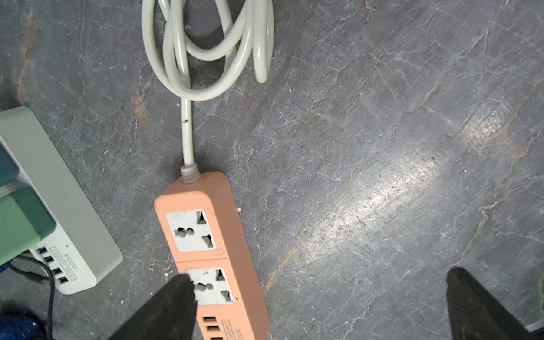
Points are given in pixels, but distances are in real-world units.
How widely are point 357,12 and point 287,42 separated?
52 millimetres

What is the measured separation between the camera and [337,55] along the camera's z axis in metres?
0.19

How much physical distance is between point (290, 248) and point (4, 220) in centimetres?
21.5

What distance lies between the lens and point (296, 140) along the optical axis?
0.22 m

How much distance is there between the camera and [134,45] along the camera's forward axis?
23.5cm

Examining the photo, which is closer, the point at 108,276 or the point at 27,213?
the point at 27,213

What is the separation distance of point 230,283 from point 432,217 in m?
0.17

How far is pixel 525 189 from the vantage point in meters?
0.19

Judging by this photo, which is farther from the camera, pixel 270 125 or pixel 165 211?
pixel 165 211

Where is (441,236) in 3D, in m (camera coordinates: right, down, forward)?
(0.134, 0.049, 0.218)

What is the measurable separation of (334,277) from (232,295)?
0.09 m

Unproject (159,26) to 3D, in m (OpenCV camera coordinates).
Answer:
(-0.082, -0.101, 0.223)

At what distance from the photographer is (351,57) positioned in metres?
0.19

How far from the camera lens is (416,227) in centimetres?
22.2

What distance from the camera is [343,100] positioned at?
0.20 metres

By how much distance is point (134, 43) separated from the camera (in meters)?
0.23

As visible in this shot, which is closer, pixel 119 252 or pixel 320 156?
pixel 320 156
